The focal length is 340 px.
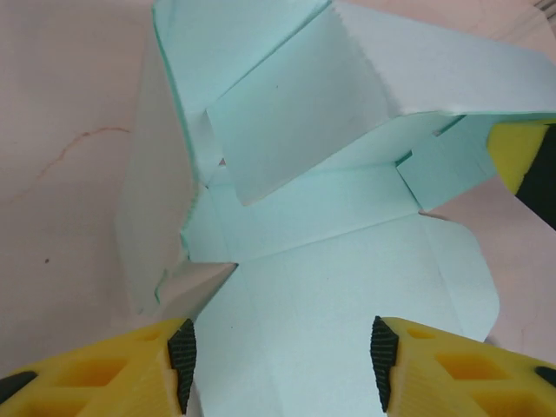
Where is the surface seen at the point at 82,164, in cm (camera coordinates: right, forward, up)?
(-8.0, 13.9, 1.8)

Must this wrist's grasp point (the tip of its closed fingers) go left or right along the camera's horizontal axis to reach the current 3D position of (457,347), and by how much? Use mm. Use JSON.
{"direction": "right", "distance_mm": 36}

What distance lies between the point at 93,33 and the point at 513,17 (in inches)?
22.55

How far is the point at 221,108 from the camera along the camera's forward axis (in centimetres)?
10.6

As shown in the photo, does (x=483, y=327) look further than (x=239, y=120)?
Yes

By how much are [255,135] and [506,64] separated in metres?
0.104

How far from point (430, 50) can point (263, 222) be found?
10.5 centimetres

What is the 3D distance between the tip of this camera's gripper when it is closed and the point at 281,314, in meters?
0.071

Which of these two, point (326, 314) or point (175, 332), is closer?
point (175, 332)

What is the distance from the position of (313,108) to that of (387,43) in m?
0.027

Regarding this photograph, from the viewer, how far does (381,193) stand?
0.226 meters

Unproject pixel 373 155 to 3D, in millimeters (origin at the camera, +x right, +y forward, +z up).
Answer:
(59, 214, 33)

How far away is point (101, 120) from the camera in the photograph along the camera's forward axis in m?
0.148

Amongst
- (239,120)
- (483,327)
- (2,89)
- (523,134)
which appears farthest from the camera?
(483,327)

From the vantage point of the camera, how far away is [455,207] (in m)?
0.265

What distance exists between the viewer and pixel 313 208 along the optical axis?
0.632ft

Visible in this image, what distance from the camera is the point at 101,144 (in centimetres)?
14.5

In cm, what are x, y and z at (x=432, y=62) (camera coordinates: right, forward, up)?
(4.4, 9.6, 4.1)

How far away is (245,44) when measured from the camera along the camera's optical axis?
0.088 metres

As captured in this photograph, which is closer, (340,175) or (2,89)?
(2,89)

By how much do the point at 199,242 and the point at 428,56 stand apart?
113 mm

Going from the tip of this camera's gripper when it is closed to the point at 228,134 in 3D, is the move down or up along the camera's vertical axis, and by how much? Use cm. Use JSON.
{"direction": "up", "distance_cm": 5.8}

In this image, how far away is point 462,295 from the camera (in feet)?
0.774

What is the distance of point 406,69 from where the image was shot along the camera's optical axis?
8.7 centimetres

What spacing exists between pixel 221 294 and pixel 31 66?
124 mm

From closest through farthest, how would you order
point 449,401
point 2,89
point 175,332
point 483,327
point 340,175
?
point 449,401 < point 175,332 < point 2,89 < point 340,175 < point 483,327

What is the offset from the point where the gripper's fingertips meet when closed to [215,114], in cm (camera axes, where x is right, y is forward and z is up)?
(-2.2, 1.4, 6.5)
